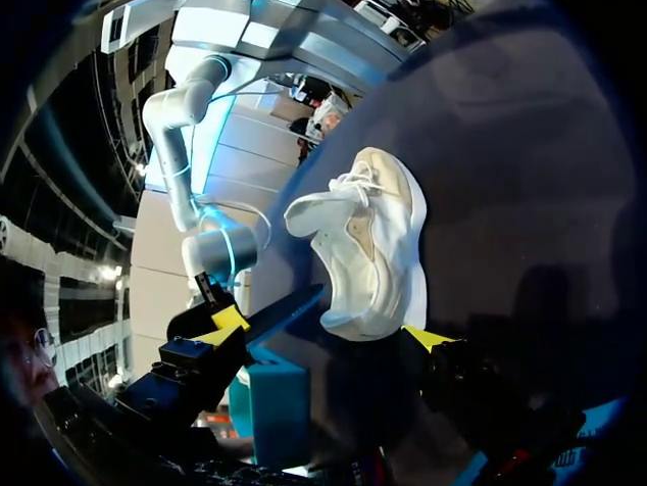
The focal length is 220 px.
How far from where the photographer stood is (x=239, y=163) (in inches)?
92.75

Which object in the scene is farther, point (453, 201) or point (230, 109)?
point (230, 109)

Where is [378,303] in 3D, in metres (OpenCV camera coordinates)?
(0.054, 0.060, 0.204)

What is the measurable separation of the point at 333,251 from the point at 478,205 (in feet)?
0.628

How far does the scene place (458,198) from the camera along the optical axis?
22.6 cm

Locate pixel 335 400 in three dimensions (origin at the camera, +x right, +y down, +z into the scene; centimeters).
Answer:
(2.3, 30.3, 33.5)

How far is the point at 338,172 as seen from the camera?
0.497 m

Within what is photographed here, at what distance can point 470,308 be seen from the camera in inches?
7.39

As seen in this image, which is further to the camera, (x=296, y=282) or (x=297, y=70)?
(x=297, y=70)

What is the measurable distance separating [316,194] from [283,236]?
526mm

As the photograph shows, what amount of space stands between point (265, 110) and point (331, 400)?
10.920ft

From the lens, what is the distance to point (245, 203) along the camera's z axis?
2274 mm

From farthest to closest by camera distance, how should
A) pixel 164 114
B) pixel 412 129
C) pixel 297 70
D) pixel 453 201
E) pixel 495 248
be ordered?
1. pixel 297 70
2. pixel 164 114
3. pixel 412 129
4. pixel 453 201
5. pixel 495 248

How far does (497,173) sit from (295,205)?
0.239 metres

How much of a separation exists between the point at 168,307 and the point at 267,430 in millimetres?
2132

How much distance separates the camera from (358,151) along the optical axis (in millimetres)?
437

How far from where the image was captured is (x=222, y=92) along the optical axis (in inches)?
23.63

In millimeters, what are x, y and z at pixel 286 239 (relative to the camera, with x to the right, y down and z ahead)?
(-124, -12, 713)

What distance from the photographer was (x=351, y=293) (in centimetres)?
26.0

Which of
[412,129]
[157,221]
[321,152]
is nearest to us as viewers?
[412,129]

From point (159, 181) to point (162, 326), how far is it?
1.519m

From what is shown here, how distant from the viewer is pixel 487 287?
0.177 metres
